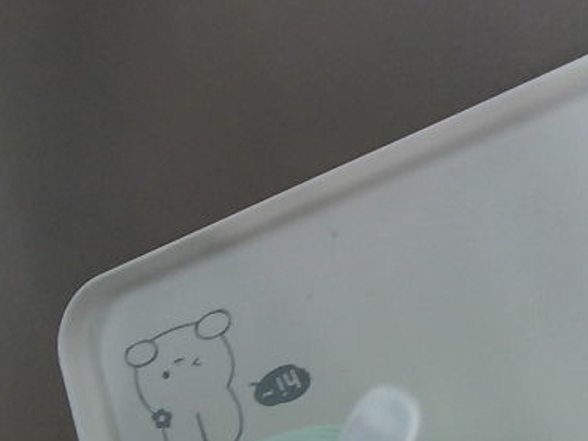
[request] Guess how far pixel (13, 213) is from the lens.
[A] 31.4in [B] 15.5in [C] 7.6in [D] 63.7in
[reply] B
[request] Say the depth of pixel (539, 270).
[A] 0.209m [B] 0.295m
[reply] B
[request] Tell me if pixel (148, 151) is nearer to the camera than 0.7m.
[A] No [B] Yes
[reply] B
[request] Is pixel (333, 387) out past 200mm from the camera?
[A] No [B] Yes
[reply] B
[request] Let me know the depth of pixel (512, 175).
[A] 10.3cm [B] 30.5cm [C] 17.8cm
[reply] B
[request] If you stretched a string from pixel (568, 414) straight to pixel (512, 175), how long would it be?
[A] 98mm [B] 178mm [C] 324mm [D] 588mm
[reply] A
